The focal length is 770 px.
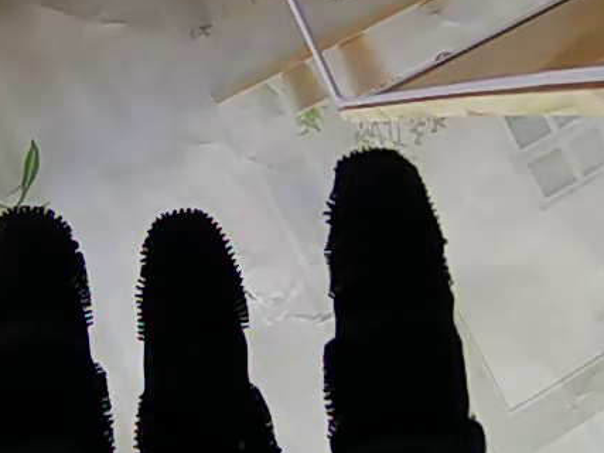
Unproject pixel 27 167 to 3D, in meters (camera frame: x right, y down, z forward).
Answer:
(-0.232, -0.049, 0.631)

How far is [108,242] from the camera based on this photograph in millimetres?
645

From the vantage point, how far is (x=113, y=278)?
64.7 cm

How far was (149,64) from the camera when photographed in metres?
0.65

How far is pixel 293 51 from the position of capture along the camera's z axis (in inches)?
26.71

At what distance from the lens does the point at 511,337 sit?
0.73 metres

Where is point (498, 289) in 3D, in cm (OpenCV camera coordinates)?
(17.3, 5.4, 72.6)

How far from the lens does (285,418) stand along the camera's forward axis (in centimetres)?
68.8

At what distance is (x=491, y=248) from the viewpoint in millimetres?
724

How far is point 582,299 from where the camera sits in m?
0.75

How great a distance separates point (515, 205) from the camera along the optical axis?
2.386ft
